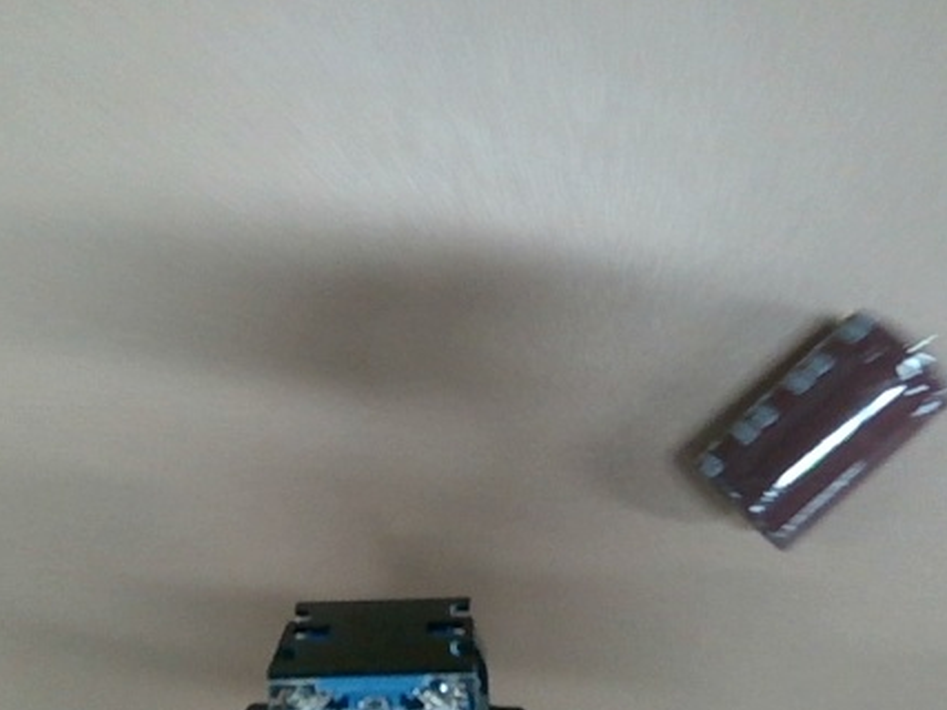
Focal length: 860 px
the small dark-red ribbed component aperture needed: 2.9 cm
the small dark-red ribbed component end-to-end length: 5.3 cm
the small dark-red ribbed component distance from viewpoint: 18.9 cm
